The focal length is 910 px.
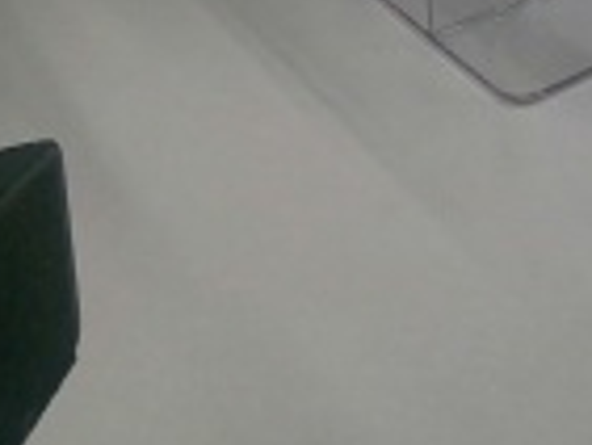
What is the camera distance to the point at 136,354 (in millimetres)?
207

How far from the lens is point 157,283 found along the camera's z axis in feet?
0.72

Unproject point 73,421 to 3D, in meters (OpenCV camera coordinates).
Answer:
(-0.045, 0.040, 0.196)

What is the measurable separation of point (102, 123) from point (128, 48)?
38 millimetres

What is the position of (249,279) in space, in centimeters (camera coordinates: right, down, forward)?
(-1.0, 1.3, 21.8)

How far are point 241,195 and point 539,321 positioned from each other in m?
0.08

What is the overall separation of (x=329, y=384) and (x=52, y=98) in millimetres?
138

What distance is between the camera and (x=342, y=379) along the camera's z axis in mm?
195

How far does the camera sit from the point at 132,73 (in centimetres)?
28.4

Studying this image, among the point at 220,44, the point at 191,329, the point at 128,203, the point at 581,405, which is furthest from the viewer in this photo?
the point at 220,44

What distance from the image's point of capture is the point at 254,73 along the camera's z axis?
0.28 meters

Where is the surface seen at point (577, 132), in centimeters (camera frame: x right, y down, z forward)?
(7.6, -2.4, 23.9)

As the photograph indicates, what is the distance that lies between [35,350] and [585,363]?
136 millimetres

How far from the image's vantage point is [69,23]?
30.9cm

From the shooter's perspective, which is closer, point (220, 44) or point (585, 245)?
point (585, 245)

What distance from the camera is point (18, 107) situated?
0.28 m

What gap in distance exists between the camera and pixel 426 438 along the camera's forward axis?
0.18 metres

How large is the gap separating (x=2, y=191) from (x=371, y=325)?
0.440 ft

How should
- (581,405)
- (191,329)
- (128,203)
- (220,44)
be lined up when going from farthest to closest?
(220,44)
(128,203)
(191,329)
(581,405)

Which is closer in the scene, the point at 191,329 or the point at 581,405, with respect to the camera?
the point at 581,405

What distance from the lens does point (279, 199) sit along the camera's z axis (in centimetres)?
23.6

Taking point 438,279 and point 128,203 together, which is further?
point 128,203

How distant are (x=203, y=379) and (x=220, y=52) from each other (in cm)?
12.3
